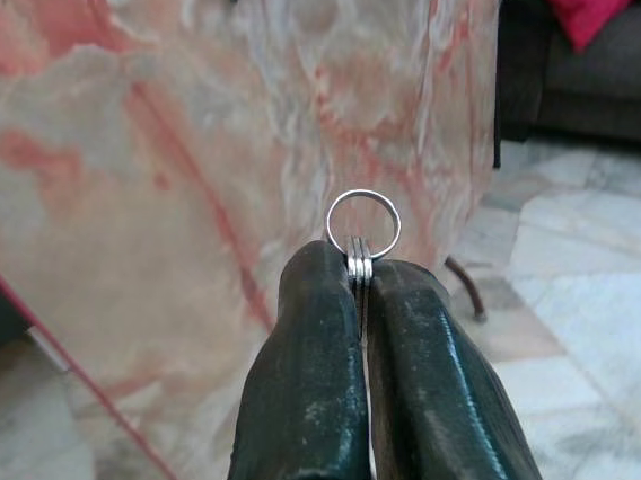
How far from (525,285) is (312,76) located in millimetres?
908

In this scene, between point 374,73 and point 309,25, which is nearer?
point 309,25

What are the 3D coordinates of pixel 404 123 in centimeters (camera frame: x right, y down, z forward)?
(10.7, -14.9, 58.4)

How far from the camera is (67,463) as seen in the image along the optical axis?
89.7 centimetres

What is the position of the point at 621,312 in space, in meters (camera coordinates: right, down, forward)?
(0.667, 0.162, 0.999)

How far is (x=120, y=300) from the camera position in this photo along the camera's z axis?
292 millimetres

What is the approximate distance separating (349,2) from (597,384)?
0.853 metres

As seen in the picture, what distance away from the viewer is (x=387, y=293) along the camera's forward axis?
0.076 meters

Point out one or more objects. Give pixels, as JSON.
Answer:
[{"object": "silver split key ring", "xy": [362, 225]}]

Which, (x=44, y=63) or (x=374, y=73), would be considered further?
(x=374, y=73)

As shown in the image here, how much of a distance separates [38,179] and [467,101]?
2.318 ft

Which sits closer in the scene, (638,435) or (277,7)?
(277,7)

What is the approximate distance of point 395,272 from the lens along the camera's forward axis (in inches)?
3.40

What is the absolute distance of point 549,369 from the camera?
92.4cm

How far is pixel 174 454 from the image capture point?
371mm

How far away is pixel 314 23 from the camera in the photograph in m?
0.390

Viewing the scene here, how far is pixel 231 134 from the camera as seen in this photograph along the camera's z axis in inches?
13.29

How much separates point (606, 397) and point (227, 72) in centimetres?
91.8
